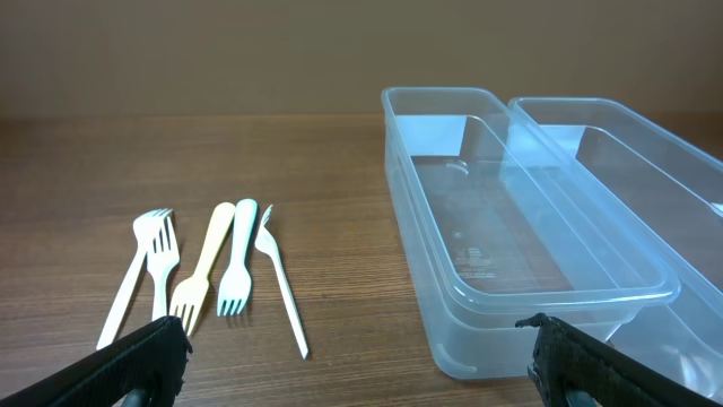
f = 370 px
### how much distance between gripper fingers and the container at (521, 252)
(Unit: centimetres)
30.5 cm away.

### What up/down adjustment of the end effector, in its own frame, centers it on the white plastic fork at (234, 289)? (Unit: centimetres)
Move 12.3 cm down.

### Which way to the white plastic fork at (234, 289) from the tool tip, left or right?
Left, that's it.

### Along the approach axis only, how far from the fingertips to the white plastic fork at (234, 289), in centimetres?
About 16.8 cm along the axis.

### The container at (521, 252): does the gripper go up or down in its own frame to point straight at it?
Shift down.

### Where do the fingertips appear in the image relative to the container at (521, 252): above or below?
In the image, the fingertips are below the container at (521, 252).

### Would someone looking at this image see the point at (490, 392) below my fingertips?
Yes.

